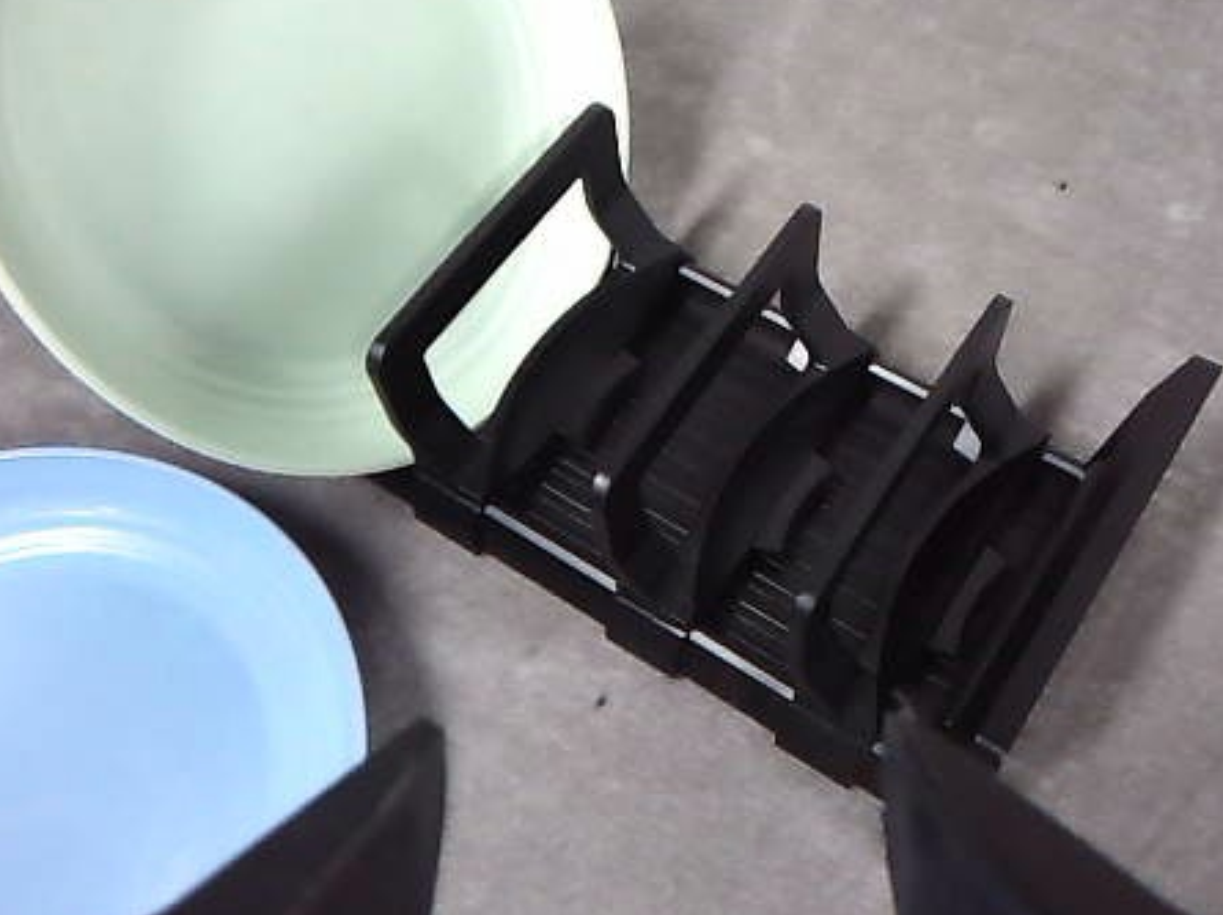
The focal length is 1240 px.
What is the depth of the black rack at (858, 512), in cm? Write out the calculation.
Actual size: about 17.7 cm
Edges: (454, 251), (1087, 606)
Size in pixels = sqrt((1087 - 454)^2 + (606 - 251)^2) = 726 px
Depth = focal length * actual size / size in pixels = 1240 * 17.7 / 726 = 30.2 cm
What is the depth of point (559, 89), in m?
0.378
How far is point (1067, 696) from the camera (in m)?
0.343
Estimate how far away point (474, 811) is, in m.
0.330
